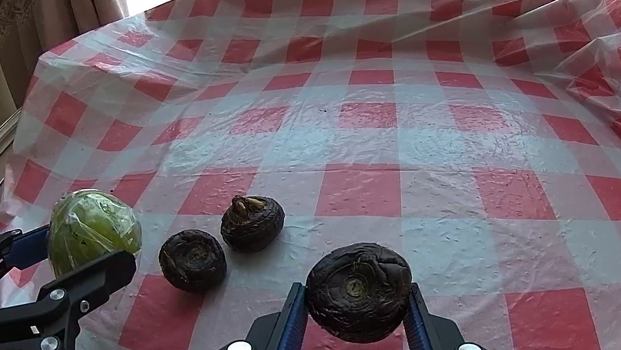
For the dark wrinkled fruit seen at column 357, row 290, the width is 1.5 inches.
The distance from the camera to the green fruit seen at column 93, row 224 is 4.1 inches.
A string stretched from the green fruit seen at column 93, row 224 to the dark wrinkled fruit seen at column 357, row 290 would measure 4.9 inches.
